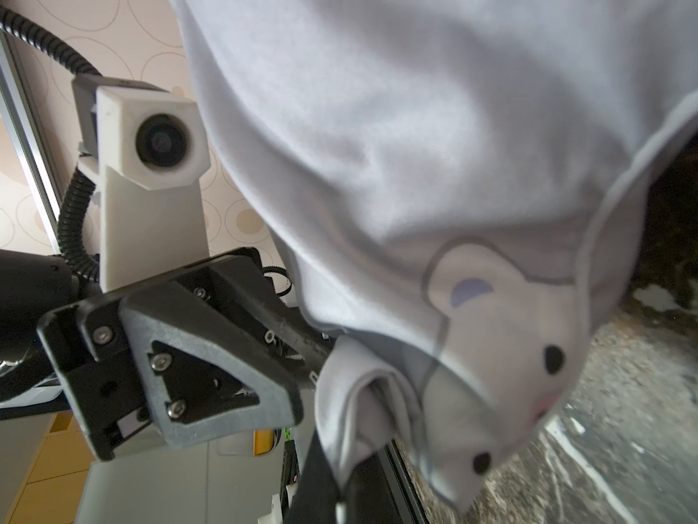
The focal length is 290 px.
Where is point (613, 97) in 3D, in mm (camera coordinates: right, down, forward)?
(52, -30, 59)

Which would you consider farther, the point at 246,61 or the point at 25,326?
the point at 25,326

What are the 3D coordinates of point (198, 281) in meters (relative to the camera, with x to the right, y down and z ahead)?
(-0.074, 0.009, 0.142)

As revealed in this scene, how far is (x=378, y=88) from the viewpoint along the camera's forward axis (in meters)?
0.056

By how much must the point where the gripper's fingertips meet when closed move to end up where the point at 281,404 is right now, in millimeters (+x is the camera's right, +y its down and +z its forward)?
(-21, -5, 4)

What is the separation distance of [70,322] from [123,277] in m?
0.026

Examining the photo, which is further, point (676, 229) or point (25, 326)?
point (25, 326)

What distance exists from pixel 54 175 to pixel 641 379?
693 mm

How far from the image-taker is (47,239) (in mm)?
506

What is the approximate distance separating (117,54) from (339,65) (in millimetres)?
553

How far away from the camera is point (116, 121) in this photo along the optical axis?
4.14 inches

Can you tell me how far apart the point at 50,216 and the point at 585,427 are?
2.296 feet

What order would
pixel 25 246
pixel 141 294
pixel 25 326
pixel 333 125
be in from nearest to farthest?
1. pixel 333 125
2. pixel 141 294
3. pixel 25 326
4. pixel 25 246

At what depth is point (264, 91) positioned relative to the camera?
63mm

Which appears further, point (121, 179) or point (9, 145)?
point (9, 145)

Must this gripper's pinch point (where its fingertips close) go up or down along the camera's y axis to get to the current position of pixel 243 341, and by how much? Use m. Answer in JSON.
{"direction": "up", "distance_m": 0.023}

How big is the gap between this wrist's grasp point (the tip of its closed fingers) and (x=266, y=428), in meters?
0.031

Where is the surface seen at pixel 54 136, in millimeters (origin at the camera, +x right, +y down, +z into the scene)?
(-457, -180, 438)

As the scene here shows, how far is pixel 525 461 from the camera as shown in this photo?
148 mm

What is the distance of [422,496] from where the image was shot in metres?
0.234

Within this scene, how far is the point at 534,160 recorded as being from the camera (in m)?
0.061

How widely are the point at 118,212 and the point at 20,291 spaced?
0.262 ft

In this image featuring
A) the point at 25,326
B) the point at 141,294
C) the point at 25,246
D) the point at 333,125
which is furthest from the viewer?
the point at 25,246

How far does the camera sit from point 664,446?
10.0 cm

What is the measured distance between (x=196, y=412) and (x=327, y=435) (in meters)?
0.084

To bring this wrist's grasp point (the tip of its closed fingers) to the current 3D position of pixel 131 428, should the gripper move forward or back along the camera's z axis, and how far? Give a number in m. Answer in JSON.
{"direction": "forward", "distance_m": 0.035}

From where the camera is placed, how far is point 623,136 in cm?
6.6
